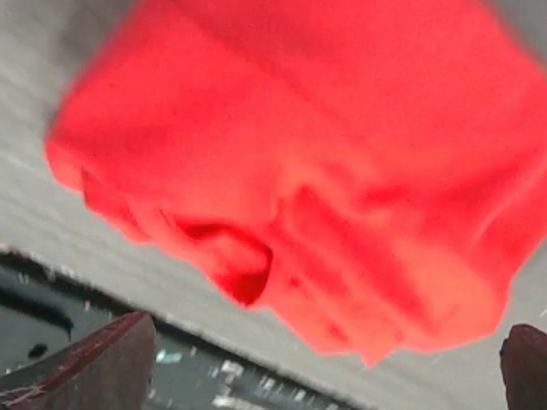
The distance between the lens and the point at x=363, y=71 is 8.2 in.
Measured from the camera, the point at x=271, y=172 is 8.3 in away.
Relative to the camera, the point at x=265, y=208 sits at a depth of 8.4 in.
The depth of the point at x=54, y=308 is 11.3 in.
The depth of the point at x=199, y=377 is 13.4 in.
